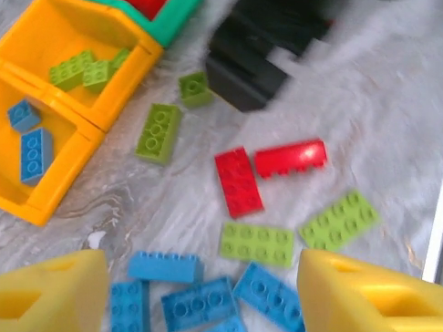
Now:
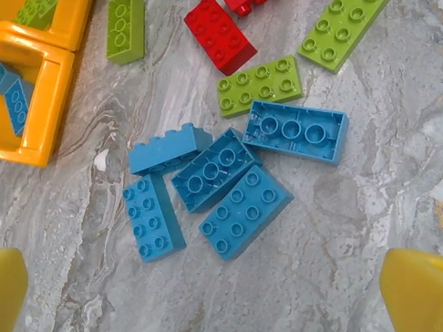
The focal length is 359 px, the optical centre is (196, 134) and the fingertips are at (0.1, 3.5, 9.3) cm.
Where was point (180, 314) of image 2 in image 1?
out of view
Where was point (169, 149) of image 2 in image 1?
[170, 271]
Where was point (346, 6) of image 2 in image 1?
[346, 215]
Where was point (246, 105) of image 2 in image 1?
[242, 255]
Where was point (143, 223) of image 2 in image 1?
[122, 323]
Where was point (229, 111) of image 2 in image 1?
[226, 253]
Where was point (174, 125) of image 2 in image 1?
[174, 240]
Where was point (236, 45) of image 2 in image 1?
[252, 204]
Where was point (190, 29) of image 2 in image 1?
[218, 168]
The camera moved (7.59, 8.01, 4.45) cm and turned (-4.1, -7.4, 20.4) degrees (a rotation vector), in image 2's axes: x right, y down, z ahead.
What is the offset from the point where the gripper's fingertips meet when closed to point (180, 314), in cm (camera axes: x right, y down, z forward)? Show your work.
Same point in image 1: out of view, so can't triangulate
Depth by eye ≈ 27.4 cm
Right of the camera = (x - centre x) * depth / focal length = (180 - 196) * 27.4 / 359 = -1.2 cm
Down from the camera = (y - centre y) * depth / focal length = (314 - 134) * 27.4 / 359 = 13.7 cm
Offset = (right, down, depth) - fingertips = (-1.2, 13.7, 27.4) - (0.1, 3.5, 9.3) = (-1.3, 10.2, 18.1) cm
Between the fingers? no
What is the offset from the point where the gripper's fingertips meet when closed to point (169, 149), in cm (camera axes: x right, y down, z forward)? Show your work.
Same point in image 1: (170, 271)
Lens distortion: small
With the camera's turn undone = (170, 271) rotated by (4.1, 7.4, -20.4) degrees = (260, 236)
Parallax in x = 260 - 169 = 91 px
Pixels from centre = 260 - 196 = 64 px
Depth = (focal length * move right - pixels from centre * move ahead) / parallax = (359 * 7.59 - 64 * 4.45) / 91 = (2724.81 - 284.8) / 91 = 2440.01 / 91 = 26.8 cm
Right of the camera = (x - centre x) * depth / focal length = (169 - 196) * 26.8 / 359 = -2.0 cm
Down from the camera = (y - centre y) * depth / focal length = (149 - 134) * 26.8 / 359 = 1.1 cm
Offset = (right, down, depth) - fingertips = (-2.0, 1.1, 26.8) - (0.1, 3.5, 9.3) = (-2.1, -2.4, 17.5) cm
Between the fingers? no
